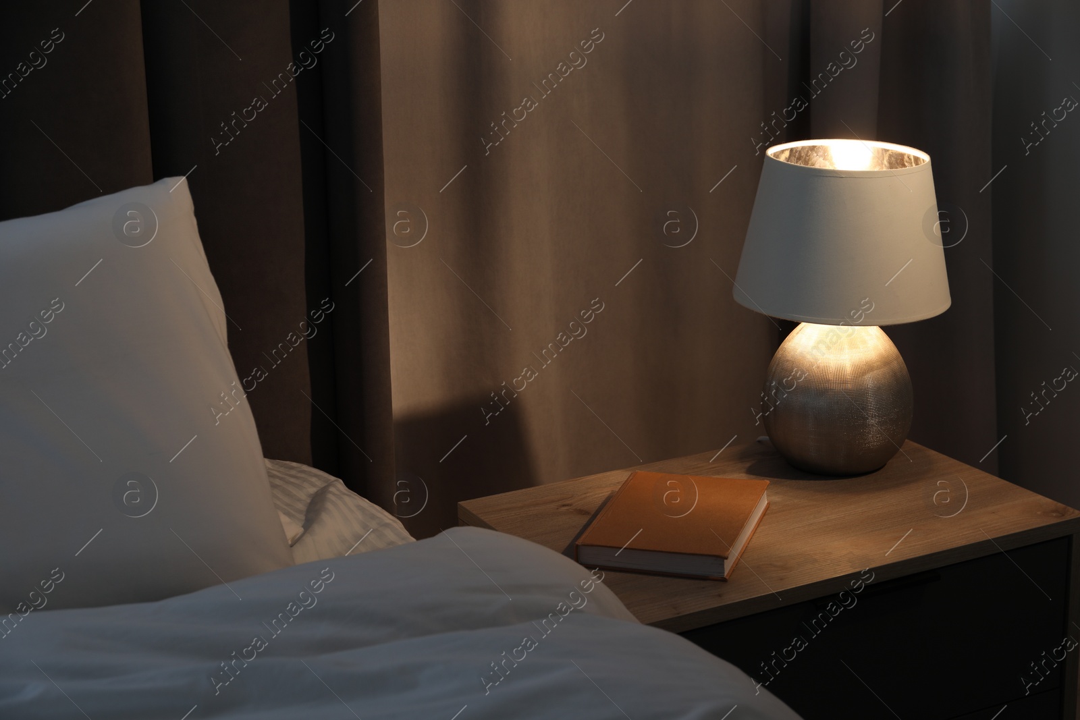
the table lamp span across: 0.22 m
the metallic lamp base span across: 0.16 m
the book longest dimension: 0.19 m
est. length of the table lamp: 0.35 m
